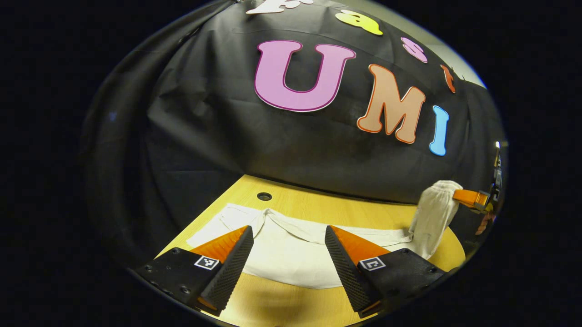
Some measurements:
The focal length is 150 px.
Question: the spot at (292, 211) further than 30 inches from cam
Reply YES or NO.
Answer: NO

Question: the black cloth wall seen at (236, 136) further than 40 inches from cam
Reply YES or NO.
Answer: NO

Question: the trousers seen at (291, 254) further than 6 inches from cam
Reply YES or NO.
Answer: YES

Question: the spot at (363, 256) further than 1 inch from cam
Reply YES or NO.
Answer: YES

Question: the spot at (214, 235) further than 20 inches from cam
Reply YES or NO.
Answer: NO

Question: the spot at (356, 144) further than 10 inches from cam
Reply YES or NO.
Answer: YES

